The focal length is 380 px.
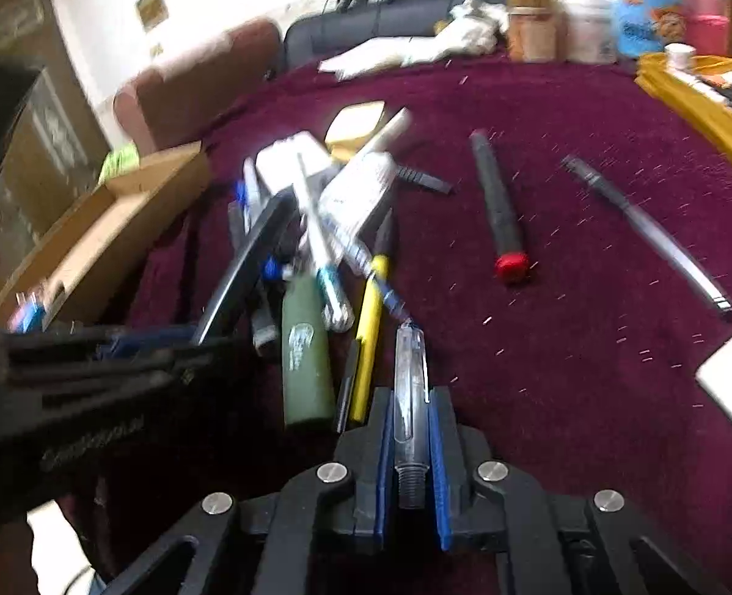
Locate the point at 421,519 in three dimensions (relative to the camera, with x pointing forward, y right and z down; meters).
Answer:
(0.104, 0.016, 0.071)

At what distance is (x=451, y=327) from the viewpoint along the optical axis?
0.154 meters

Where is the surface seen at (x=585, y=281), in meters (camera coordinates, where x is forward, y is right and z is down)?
(0.150, 0.099, -0.008)

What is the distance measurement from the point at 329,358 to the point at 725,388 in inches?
6.52

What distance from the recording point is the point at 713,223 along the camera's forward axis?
0.147 meters

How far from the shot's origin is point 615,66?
1.169 feet

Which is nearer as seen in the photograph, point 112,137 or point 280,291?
point 280,291

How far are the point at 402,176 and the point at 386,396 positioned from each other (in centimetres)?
17.1

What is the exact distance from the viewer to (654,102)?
26.6 centimetres

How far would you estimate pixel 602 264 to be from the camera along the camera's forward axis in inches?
6.01

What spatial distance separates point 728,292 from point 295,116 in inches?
18.25

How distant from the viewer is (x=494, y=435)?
11.8 centimetres

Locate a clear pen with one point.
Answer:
[410, 372]

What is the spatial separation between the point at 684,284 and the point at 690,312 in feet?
0.059

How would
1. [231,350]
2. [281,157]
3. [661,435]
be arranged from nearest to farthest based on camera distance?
[661,435], [231,350], [281,157]

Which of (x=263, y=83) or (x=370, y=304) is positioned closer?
(x=370, y=304)

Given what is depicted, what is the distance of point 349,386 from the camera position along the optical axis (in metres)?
0.142

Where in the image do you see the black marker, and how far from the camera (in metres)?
(243, 267), 0.172 metres

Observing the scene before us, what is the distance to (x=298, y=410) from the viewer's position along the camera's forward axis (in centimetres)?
13.4
